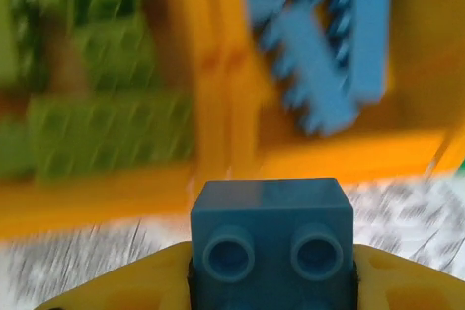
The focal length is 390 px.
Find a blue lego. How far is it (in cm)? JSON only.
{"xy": [274, 277], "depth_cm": 7.3}
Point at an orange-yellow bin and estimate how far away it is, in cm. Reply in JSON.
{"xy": [452, 47], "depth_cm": 17.7}
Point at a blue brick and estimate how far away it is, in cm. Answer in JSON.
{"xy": [359, 6], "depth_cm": 19.7}
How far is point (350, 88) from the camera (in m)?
0.19
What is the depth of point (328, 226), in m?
0.07
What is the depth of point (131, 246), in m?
0.19
